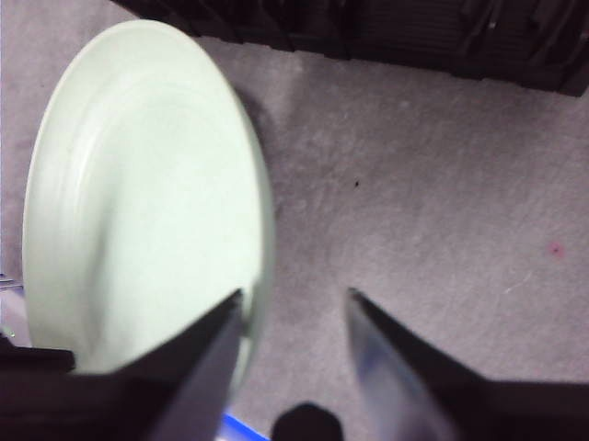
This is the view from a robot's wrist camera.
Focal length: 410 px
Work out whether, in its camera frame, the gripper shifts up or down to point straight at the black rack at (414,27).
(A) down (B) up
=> B
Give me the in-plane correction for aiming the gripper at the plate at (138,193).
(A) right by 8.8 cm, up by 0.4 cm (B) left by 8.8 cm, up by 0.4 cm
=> B
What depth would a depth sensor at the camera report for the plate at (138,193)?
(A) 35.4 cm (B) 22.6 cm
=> B
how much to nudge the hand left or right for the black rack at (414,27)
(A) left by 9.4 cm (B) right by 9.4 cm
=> B
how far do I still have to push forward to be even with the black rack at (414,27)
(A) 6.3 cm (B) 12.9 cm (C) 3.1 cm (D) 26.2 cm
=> D
